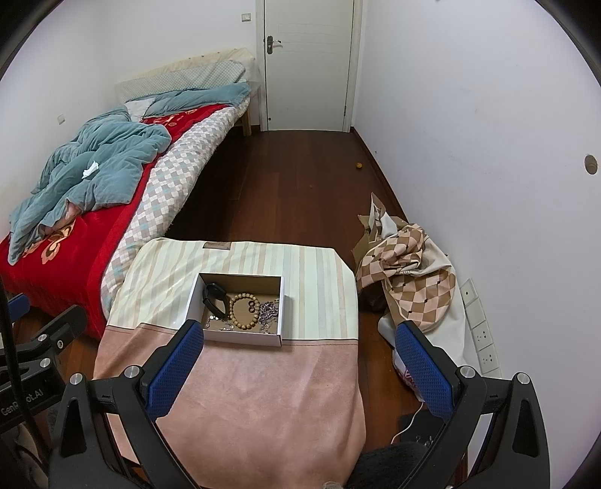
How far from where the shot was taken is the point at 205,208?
1.344m

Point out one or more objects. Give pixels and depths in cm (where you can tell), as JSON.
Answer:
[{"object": "black band", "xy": [215, 298]}, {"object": "wooden bead bracelet", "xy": [244, 311]}, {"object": "shallow white cardboard box", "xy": [195, 301], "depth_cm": 42.2}]

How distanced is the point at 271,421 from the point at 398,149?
4.750 feet

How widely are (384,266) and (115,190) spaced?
0.982m

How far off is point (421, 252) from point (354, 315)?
1.595 feet

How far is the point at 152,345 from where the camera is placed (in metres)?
0.395

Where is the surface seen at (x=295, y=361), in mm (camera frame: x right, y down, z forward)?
(-5, 197, 402)

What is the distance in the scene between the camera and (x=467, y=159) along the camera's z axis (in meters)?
0.629

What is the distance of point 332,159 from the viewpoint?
175.4 cm

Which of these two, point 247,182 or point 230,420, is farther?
point 247,182

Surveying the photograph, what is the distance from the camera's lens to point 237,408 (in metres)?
0.339

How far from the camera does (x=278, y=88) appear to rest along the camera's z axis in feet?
5.829

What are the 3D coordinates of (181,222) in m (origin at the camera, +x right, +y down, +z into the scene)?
(-0.709, -0.201, 1.262)

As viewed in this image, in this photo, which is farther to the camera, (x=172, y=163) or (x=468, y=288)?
(x=172, y=163)

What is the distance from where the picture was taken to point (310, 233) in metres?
1.226

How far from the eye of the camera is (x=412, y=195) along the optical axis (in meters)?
1.120

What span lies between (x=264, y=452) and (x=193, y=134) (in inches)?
52.07

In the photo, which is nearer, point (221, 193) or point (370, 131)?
point (221, 193)
